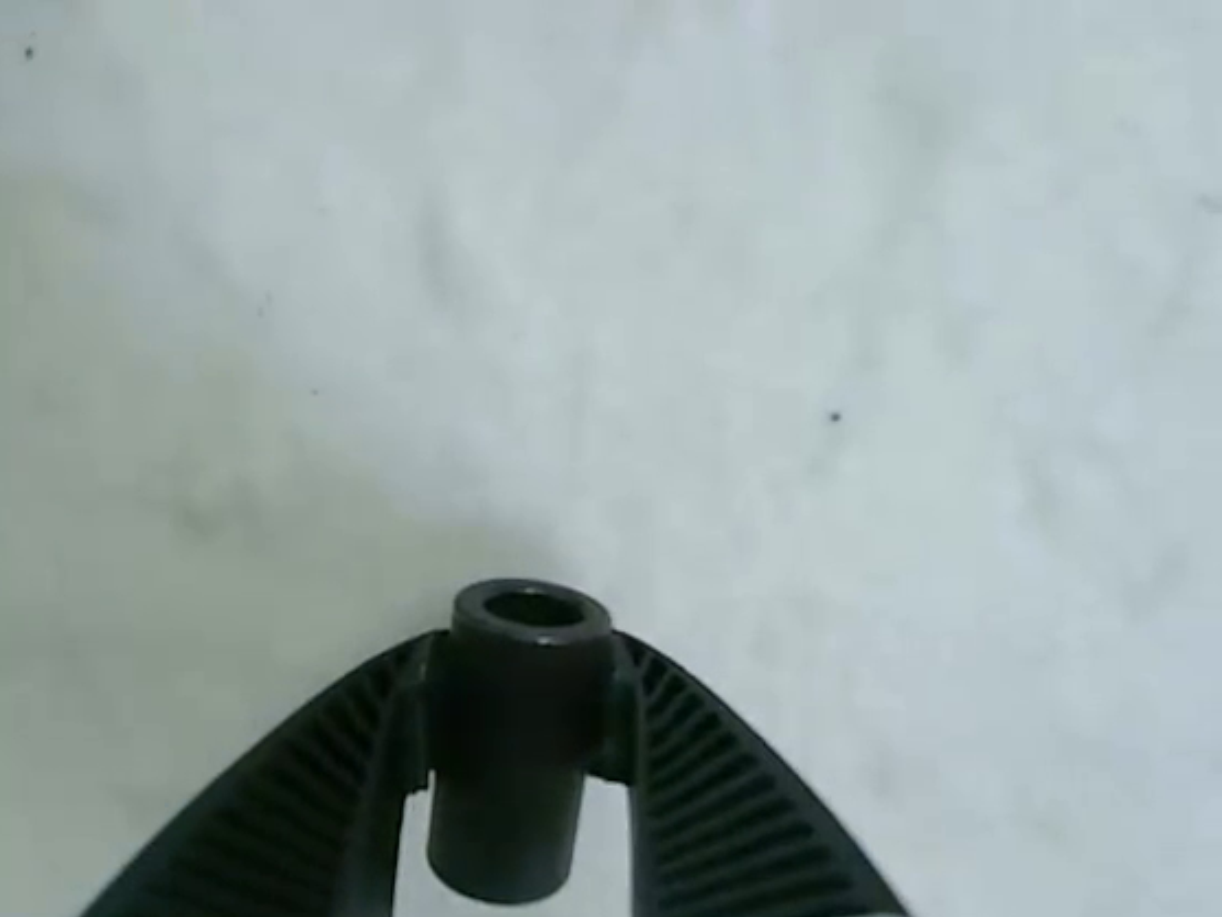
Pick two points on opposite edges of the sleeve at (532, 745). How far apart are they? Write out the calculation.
Actual size ~ 3.9 cm
Opposite edges: (532, 582), (532, 902)
Size in the image = 902 - 582 = 320 px
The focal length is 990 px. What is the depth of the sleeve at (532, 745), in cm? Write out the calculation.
Depth = focal length * actual size / size in the image = 990 * 3.9 / 320 = 12.1 cm
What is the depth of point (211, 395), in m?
0.13
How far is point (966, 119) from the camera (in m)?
0.12
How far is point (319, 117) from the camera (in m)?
0.12
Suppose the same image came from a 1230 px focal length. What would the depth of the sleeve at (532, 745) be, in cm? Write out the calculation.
Depth = focal length * actual size / size in the image = 1230 * 3.9 / 320 = 15.0 cm
